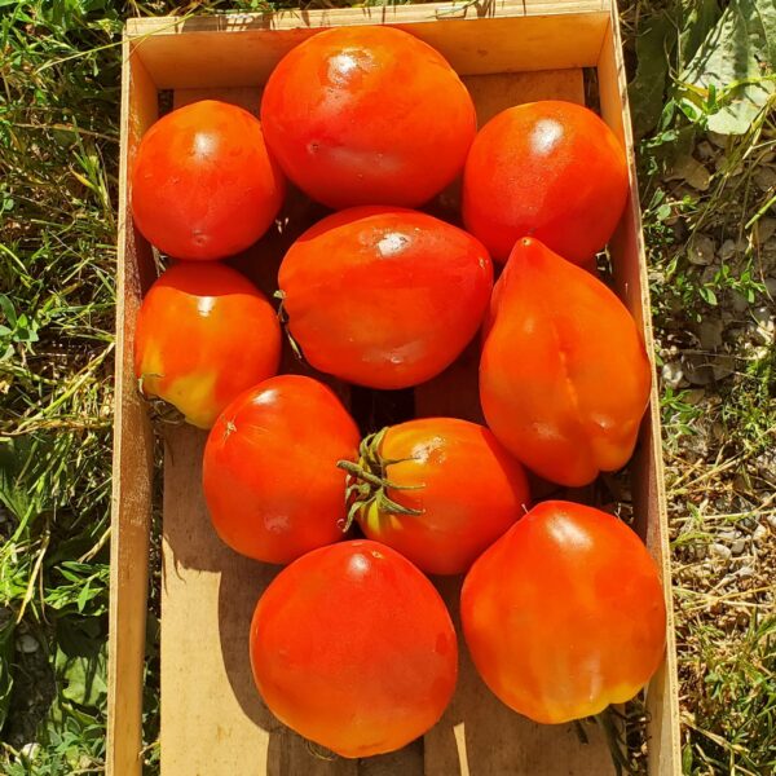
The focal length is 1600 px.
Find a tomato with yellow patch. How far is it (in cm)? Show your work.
Position in the image: (564, 614)
Edge pixels: (551, 723), (577, 506)
Span in pixels = √((577 − 551)² + (723 − 506)²) = 219 px
Physical span ≈ 9.9 cm
Depth = focal length × physical span / span in pixels = 1600 × 9.9 / 219 = 72.3 cm
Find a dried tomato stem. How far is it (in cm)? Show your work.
Position in the image: (373, 481)
Edge pixels: (364, 439), (380, 511)
Span in pixels = √((380 − 364)² + (511 − 439)²) = 74 px
Physical span ≈ 3.5 cm
Depth = focal length × physical span / span in pixels = 1600 × 3.5 / 74 = 75.7 cm
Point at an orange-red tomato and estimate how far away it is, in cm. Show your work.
Position in the image: (563, 367)
Edge pixels: (532, 241), (586, 481)
Span in pixels = √((586 − 532)² + (481 − 241)²) = 246 px
Physical span ≈ 11.4 cm
Depth = focal length × physical span / span in pixels = 1600 × 11.4 / 246 = 74.1 cm
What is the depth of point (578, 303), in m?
0.733
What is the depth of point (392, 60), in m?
0.761
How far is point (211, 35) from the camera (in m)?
0.828
